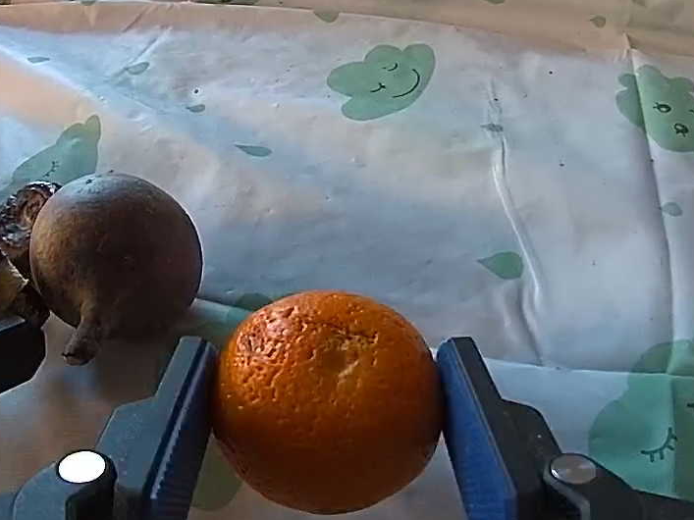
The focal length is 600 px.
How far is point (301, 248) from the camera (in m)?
0.190
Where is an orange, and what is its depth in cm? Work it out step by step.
Position in the image: (328, 385)
Edge pixels: (213, 402), (442, 402)
Size in the image = 442 - 213 = 229 px
Real size ≈ 4.2 cm
Distance from the camera = focal length · real size / size in the image = 600 · 4.2 / 229 = 11.0 cm
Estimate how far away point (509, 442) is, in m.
0.083
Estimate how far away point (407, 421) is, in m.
0.100
